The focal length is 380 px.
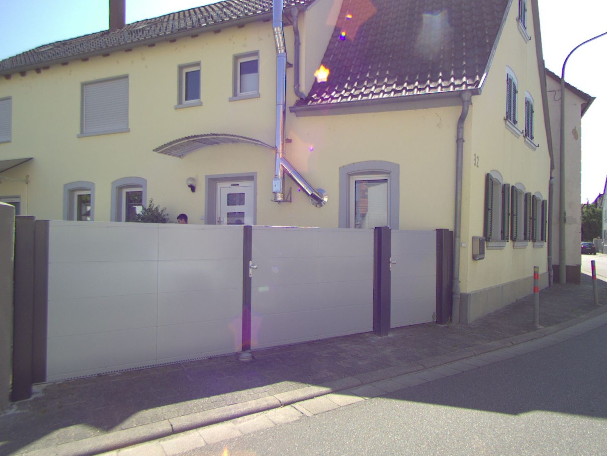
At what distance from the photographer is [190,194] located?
8.64m

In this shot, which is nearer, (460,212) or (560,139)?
(460,212)

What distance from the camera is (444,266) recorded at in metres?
6.78

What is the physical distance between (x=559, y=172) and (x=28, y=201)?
16730mm

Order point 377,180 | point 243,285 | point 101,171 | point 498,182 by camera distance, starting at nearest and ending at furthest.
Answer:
1. point 243,285
2. point 377,180
3. point 498,182
4. point 101,171

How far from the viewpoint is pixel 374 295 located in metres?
5.86

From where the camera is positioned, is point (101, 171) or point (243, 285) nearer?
point (243, 285)

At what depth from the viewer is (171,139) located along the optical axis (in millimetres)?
7865

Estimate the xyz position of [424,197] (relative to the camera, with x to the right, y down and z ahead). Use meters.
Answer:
(2.20, -0.53, 7.01)

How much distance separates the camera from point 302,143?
25.9ft

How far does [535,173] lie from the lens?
11.5 meters

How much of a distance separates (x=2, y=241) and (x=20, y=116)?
964cm

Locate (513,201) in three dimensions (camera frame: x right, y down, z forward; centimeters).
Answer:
(504, -61, 939)

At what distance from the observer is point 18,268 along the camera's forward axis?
10.9ft

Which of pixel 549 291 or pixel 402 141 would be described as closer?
pixel 402 141

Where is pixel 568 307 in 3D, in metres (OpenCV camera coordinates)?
(5.44, 1.58, 8.07)

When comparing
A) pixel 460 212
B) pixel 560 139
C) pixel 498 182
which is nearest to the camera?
pixel 460 212

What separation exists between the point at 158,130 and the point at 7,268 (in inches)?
246

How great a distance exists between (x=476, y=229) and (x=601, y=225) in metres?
58.9

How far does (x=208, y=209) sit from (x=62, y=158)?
15.4ft

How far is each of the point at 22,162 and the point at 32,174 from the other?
544 mm

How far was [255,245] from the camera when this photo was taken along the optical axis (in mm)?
4775

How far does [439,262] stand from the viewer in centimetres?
669
